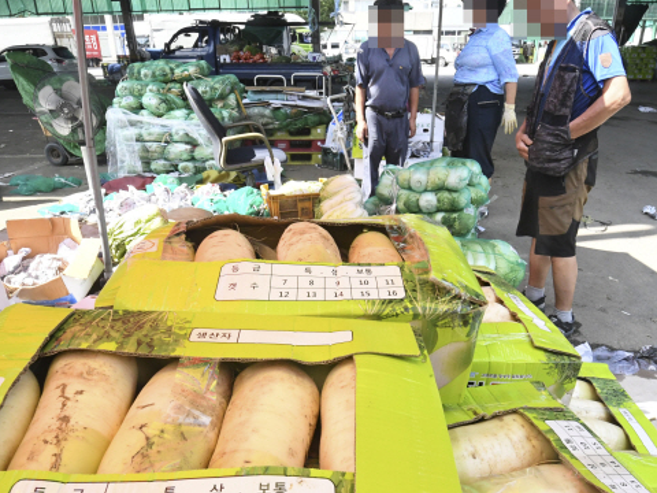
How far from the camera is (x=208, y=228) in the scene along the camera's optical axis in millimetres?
1771

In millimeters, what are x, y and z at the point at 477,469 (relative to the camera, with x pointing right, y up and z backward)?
(381, -575, -1196)

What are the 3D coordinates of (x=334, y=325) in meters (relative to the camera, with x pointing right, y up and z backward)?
(0.01, -0.20, -1.16)

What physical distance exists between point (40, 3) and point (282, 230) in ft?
70.0

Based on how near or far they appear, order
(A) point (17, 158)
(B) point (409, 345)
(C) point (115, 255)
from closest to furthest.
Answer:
(B) point (409, 345)
(C) point (115, 255)
(A) point (17, 158)

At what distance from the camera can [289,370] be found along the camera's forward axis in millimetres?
1124

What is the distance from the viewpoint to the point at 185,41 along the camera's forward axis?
14908 millimetres

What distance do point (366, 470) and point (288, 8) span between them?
66.1ft

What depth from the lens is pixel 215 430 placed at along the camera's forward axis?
1034 millimetres

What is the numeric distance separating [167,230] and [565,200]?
240 centimetres

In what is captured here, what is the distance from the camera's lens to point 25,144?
8.94m

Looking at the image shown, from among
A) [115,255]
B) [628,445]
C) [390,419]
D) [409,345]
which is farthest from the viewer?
[115,255]

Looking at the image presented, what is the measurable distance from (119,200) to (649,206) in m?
5.85

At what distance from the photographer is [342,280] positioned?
1.32 metres

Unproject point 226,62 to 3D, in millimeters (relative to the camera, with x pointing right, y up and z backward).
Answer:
(-2154, 3855, -9673)

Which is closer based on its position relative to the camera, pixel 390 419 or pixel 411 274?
pixel 390 419

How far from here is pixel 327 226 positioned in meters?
1.78

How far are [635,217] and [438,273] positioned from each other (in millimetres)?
5073

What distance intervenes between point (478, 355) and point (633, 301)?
272 centimetres

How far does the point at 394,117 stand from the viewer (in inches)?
179

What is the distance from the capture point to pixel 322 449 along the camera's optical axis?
0.99 meters

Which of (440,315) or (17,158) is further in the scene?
(17,158)

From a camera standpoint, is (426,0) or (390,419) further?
(426,0)
